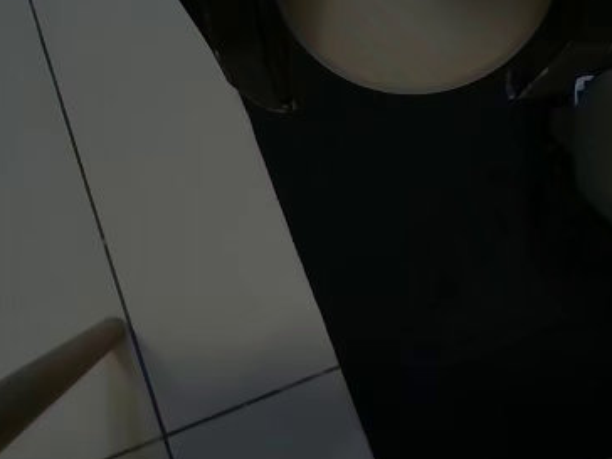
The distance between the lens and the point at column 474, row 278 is 19 in.
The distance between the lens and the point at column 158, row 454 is 21 in.
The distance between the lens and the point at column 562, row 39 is 3 in.
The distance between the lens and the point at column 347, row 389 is 20 in.
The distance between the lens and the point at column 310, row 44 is 3 in.
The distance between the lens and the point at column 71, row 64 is 23 in.
